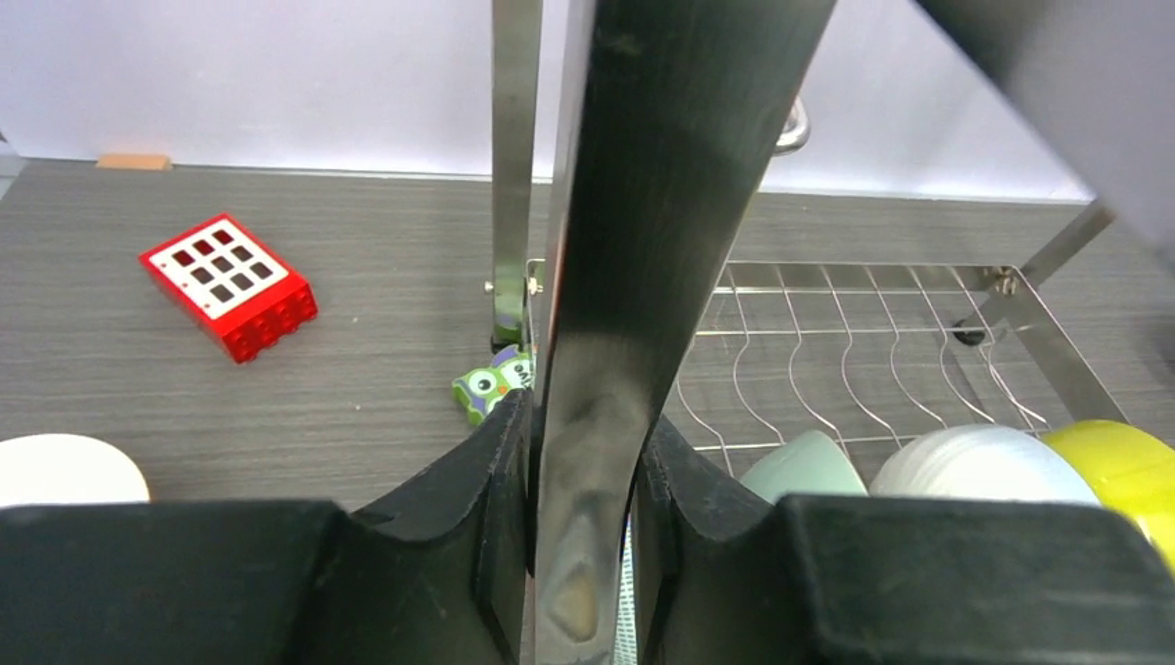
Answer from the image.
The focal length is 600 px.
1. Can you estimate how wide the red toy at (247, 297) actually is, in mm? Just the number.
67
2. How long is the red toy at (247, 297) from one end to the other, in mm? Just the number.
99
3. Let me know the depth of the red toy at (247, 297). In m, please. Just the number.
0.383
